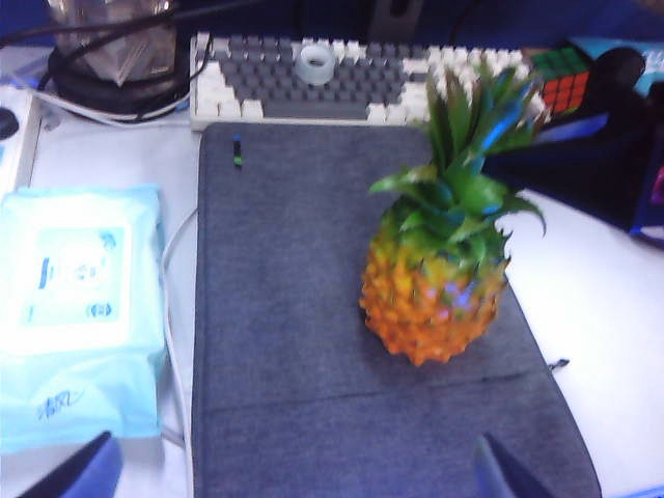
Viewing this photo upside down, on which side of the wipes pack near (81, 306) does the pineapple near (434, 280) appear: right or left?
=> Left
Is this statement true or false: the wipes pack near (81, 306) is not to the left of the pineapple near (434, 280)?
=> False
